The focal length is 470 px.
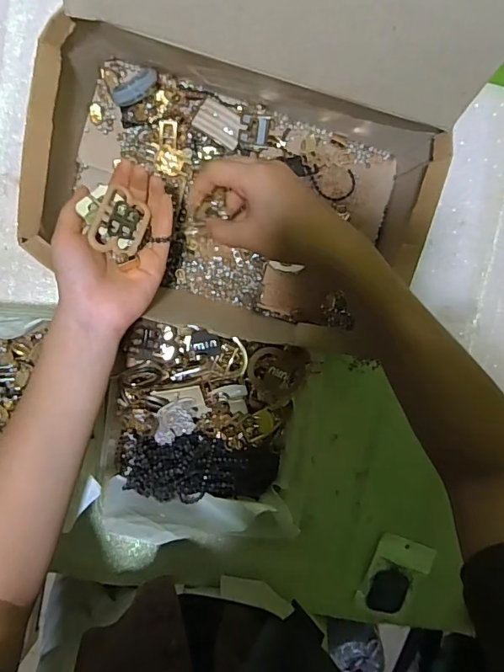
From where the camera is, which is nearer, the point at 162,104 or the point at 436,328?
the point at 436,328

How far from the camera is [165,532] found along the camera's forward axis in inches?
16.96

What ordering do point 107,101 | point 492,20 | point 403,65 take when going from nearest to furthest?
point 492,20, point 403,65, point 107,101

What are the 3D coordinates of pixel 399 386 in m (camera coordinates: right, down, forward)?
(0.110, 0.038, 0.351)

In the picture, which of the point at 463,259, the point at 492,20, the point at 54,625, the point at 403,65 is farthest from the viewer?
the point at 54,625

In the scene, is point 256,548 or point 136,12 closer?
point 136,12

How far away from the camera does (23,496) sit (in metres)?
0.31

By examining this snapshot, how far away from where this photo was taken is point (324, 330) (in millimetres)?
391

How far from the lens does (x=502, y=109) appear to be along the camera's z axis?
0.48 m

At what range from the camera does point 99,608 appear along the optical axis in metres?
0.52

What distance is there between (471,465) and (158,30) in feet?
1.28

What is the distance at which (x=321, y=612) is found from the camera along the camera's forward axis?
0.53m

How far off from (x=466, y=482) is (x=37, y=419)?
0.30m

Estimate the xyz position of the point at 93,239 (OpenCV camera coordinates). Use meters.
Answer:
(-0.121, -0.074, 0.359)

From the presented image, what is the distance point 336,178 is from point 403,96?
0.404ft

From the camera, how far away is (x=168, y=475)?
457 millimetres

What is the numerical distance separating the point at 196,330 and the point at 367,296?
0.16m

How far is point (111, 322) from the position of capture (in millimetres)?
352

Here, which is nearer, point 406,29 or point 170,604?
point 406,29

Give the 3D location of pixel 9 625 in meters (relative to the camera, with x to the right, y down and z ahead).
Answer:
(-0.153, 0.182, 0.296)

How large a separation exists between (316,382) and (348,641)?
91.5 centimetres

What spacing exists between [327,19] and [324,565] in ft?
1.70

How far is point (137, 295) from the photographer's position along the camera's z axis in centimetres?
36.4
